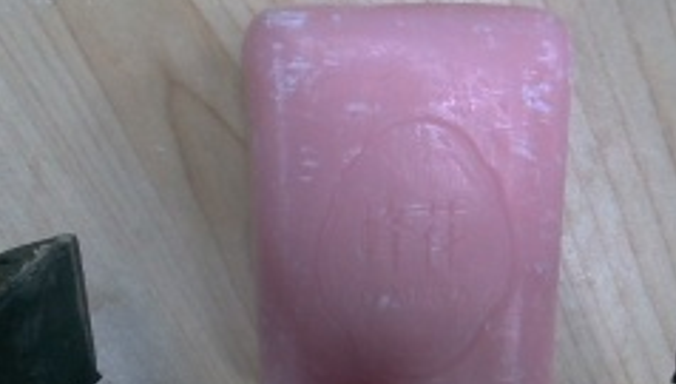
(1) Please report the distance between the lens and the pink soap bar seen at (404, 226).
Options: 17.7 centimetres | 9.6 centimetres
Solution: 9.6 centimetres
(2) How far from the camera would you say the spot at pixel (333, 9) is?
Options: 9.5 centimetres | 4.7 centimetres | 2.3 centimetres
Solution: 9.5 centimetres
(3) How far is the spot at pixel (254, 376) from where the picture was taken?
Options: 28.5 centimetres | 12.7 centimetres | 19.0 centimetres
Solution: 12.7 centimetres
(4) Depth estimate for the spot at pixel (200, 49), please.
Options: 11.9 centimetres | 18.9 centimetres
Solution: 11.9 centimetres
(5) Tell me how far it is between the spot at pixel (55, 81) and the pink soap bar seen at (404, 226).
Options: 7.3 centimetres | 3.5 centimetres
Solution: 7.3 centimetres
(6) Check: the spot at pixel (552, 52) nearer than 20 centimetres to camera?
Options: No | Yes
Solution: Yes
